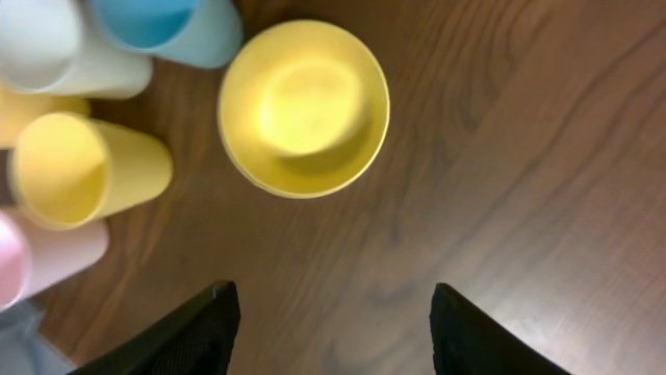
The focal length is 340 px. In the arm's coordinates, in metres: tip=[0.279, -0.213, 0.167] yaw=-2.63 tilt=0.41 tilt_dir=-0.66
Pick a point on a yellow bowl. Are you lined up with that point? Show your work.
Yellow bowl: at (303, 107)
Going straight down, the gripper lands at: (368, 218)
Gap right in the picture ~ -0.054 m
Gap up in the picture ~ 0.089 m
Picture right, in the arm's axes = (cos(yaw), sin(yaw)) = (cos(-2.63), sin(-2.63)) = (-0.872, -0.490)
Picture up, in the arm's axes = (-sin(yaw), cos(yaw)) = (0.490, -0.872)
Move = gap right * picture right + gap up * picture up = -0.054 * (-0.872, -0.490) + 0.089 * (0.490, -0.872) = (0.091, -0.051) m
New position = tip + move = (0.279, -0.213) + (0.091, -0.051) = (0.370, -0.264) m
Length of the move = sqrt(0.091**2 + (-0.051)**2) = 0.104 m
Lined up (within 0.02 m)? 0.104 >= 0.02, so no
